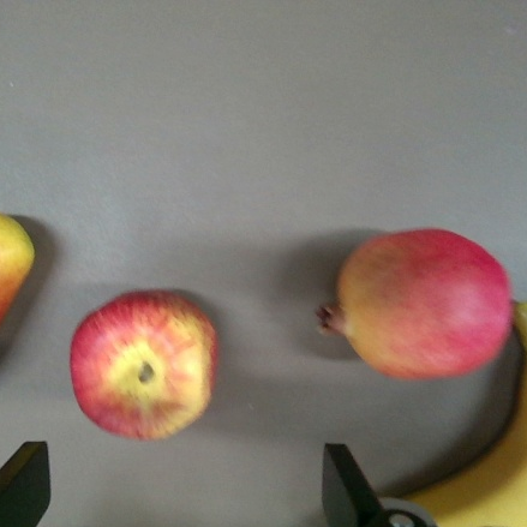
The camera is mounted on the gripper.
Input: Is a right pan the correct fix for the apple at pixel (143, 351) being off-centre?
Output: No.
Input: Would the apple have to move leftward in the image to sit directly above or below the pinkish-red fruit at pixel (423, 309)?
Output: No.
Input: For 'the gripper does not have the pinkish-red fruit at pixel (423, 309) on its ___ side' to be accurate in the camera view, which word goes in the blank, right or left?
Output: Left.
